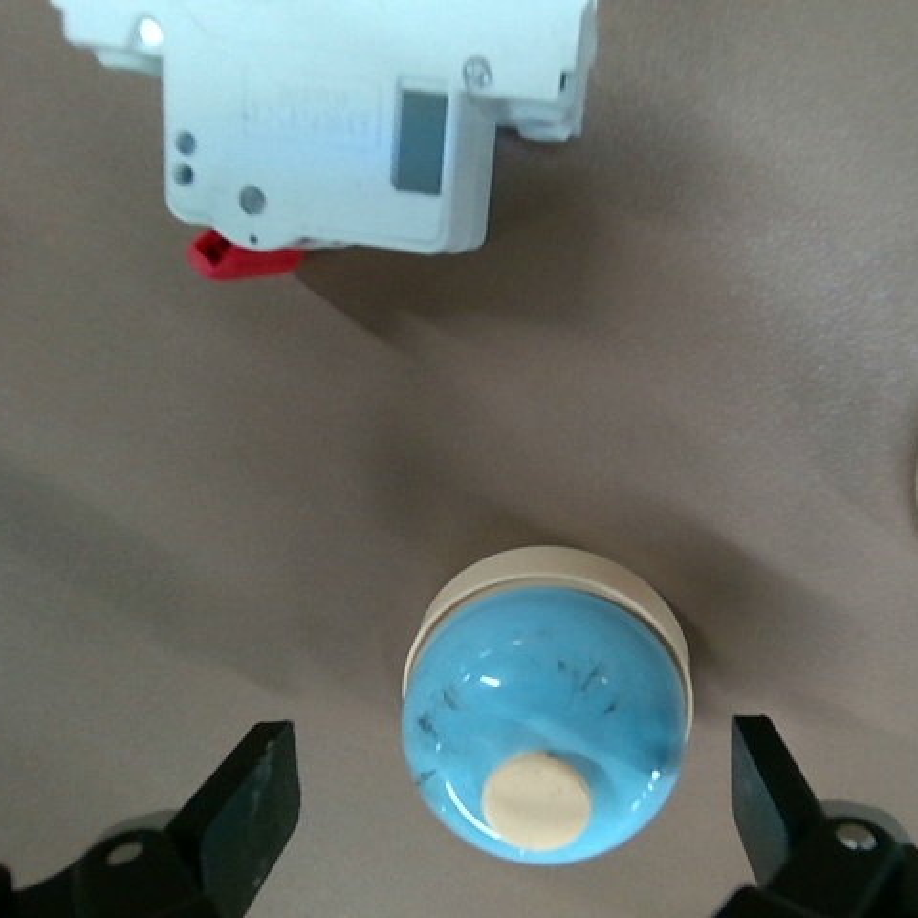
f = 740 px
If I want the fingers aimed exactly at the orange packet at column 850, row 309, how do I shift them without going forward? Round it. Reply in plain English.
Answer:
This photo doesn't show any orange packet.
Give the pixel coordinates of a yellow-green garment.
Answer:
This image doesn't seem to have a yellow-green garment in it.
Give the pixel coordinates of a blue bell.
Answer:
column 546, row 706
